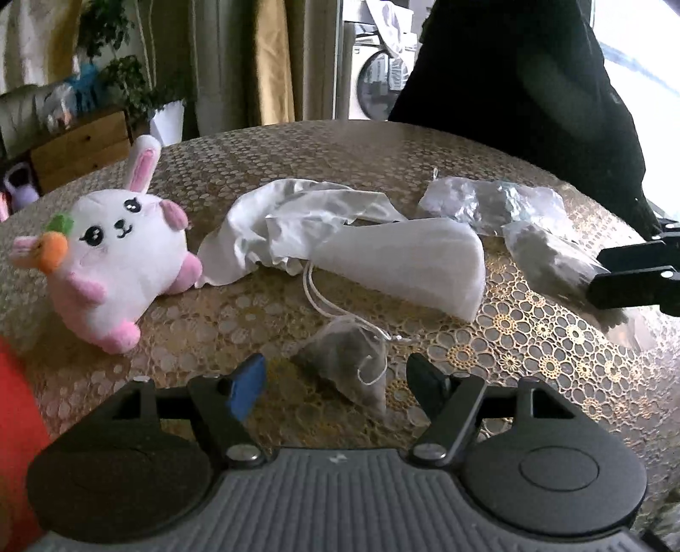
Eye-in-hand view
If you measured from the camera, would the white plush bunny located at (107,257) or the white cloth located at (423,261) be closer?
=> Closer: the white plush bunny
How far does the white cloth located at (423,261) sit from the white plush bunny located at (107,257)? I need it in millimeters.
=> roughly 195 mm
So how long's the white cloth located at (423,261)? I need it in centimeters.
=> 11.2 cm end to end.
